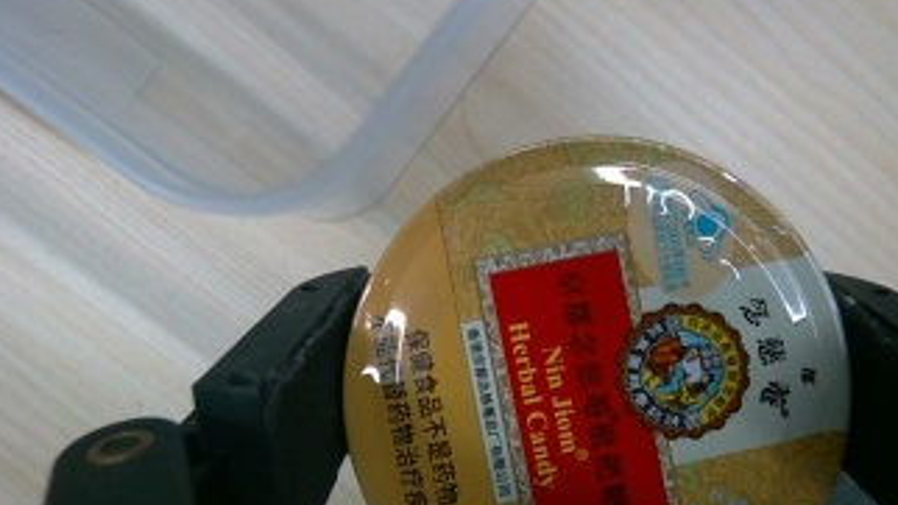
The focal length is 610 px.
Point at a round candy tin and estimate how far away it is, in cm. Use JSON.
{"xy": [598, 361], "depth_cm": 7.1}
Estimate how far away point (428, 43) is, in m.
0.235
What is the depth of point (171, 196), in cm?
22.2
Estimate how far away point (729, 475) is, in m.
0.071
